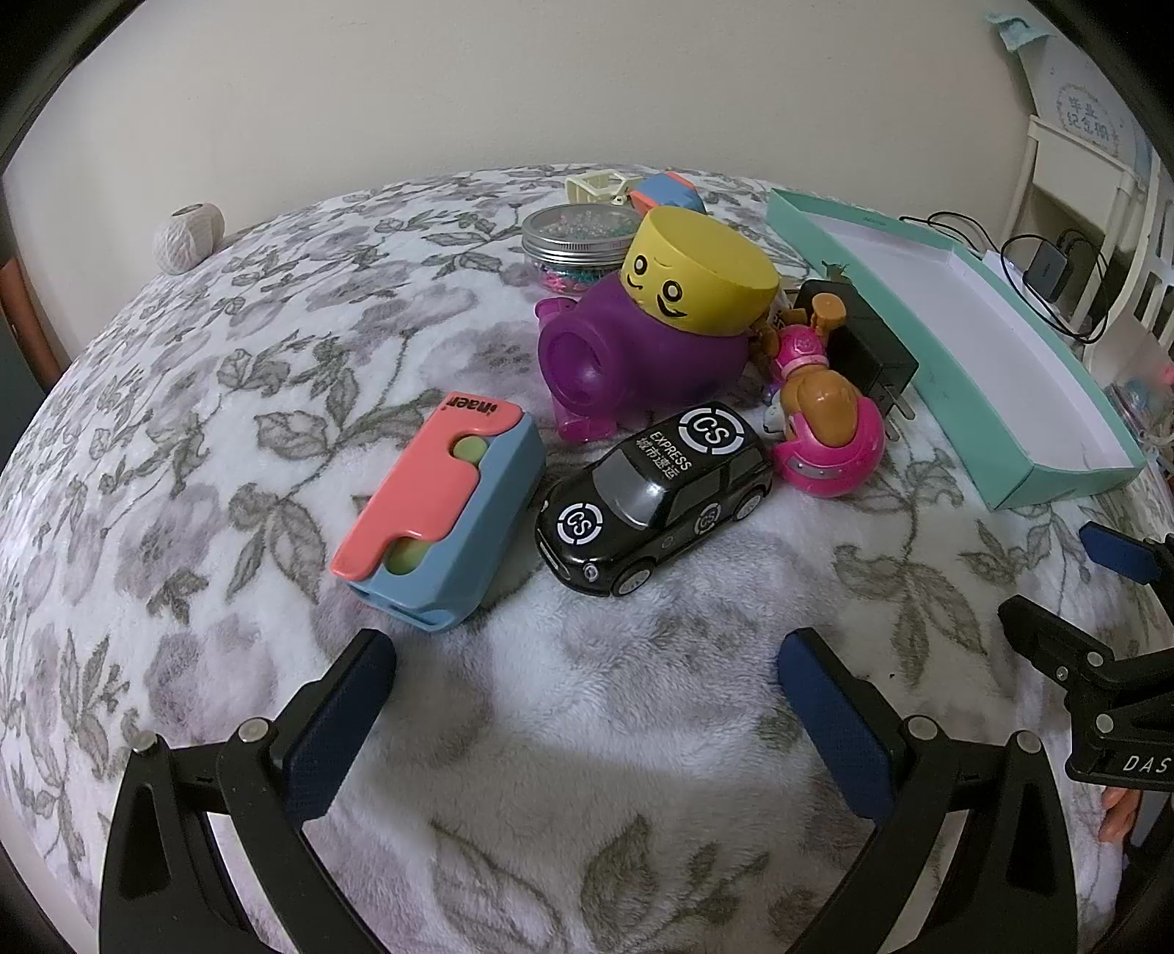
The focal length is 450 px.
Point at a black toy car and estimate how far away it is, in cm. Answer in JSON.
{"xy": [662, 488], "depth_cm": 10.5}
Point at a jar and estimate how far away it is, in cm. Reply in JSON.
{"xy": [577, 243], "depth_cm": 17.9}
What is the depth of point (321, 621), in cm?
11.0
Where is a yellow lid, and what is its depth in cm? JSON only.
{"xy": [698, 276], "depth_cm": 10.3}
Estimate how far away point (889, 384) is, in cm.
13.1
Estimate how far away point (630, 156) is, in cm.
40.6
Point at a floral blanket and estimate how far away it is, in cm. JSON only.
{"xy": [572, 773], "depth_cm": 8.9}
